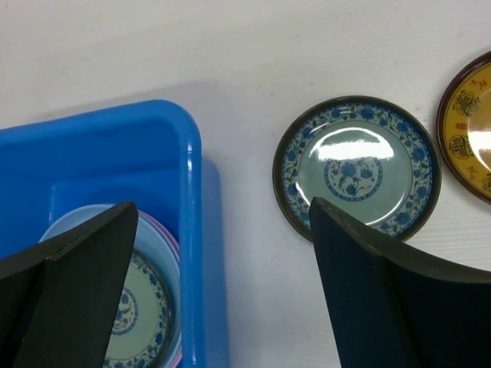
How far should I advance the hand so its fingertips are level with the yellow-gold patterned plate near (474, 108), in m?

0.149m

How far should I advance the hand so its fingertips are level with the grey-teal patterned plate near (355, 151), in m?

0.140m

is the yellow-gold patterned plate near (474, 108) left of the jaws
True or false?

false

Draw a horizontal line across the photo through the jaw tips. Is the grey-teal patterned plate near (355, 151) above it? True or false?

true

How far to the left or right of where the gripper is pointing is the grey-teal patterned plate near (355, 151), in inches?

right: 4.9in

